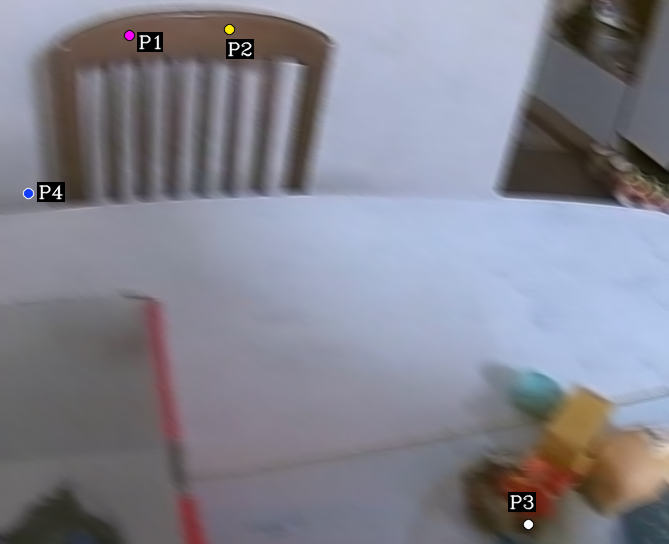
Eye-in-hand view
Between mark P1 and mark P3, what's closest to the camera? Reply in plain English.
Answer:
Mark P3 is closest.
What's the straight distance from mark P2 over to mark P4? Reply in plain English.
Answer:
My estimate is 475 mm.
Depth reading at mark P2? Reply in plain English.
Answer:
It's 1048 mm away.
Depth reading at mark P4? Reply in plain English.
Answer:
It's roughly 1192 mm from the lens.
